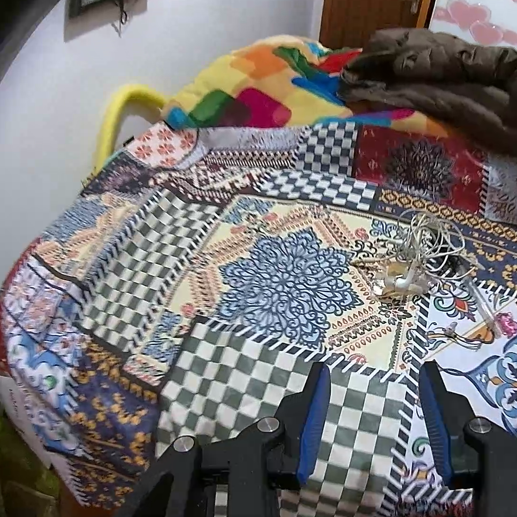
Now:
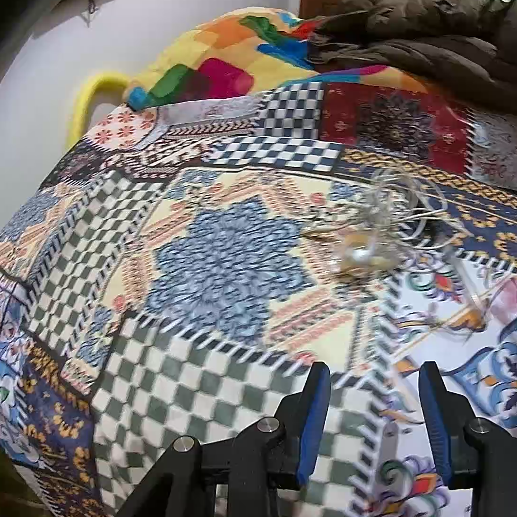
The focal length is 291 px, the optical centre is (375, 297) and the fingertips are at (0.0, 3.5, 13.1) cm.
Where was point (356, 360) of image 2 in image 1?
[396, 361]
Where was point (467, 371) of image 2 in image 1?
[479, 373]
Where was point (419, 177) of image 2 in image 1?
[443, 220]
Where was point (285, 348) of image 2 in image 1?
[342, 351]
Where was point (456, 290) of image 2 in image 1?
[471, 311]
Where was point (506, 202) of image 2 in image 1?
[513, 239]
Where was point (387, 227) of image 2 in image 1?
[419, 260]
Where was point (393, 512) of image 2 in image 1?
[422, 478]
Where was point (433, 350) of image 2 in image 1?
[453, 356]
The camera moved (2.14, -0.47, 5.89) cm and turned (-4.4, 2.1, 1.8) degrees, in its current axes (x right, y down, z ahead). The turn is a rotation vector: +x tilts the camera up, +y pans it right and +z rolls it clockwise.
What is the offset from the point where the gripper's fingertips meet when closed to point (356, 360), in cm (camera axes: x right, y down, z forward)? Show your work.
Match in image 1: (396, 361)
Lens distortion: small
Corrected for the turn = (396, 361) rotated by (4.4, -2.1, -1.8) degrees = (387, 337)
Parallax in x = 387 - 356 = 31 px
Pixels from centre = 387 - 375 = 12 px
Depth = (focal length * move right - pixels from centre * move ahead) / parallax = (291 * 2.14 - 12 * 5.89) / 31 = (622.74 - 70.68) / 31 = 552.06 / 31 = 17.8 cm
Right of the camera = (x - centre x) * depth / focal length = (356 - 375) * 17.8 / 291 = -1.2 cm
Down from the camera = (y - centre y) * depth / focal length = (360 - 297) * 17.8 / 291 = 3.9 cm
From the fingertips = (right, down, depth) - fingertips = (-1.2, 3.9, 17.8) - (0.0, 3.5, 13.1) = (-1.2, 0.4, 4.7) cm
Between the fingers? no
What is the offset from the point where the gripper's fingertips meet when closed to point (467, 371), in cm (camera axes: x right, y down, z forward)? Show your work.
Match in image 1: (479, 373)
Lens distortion: small
Corrected for the turn = (479, 373) rotated by (4.4, -2.1, -1.8) degrees = (467, 346)
Parallax in y = 346 - 371 = -25 px
Pixels from centre = 346 - 297 = 49 px
Depth = (focal length * move down - pixels from centre * move ahead) / parallax = (291 * (-0.47) - 49 * 5.89) / (-25) = (-136.77 - 288.61) / (-25) = -425.38 / (-25) = 17.0 cm
Right of the camera ~ 5.7 cm
Down from the camera ~ 4.6 cm
From the fingertips = (right, down, depth) - fingertips = (5.7, 4.6, 17.0) - (0.0, 3.5, 13.1) = (5.7, 1.1, 3.9) cm
Between the fingers? no
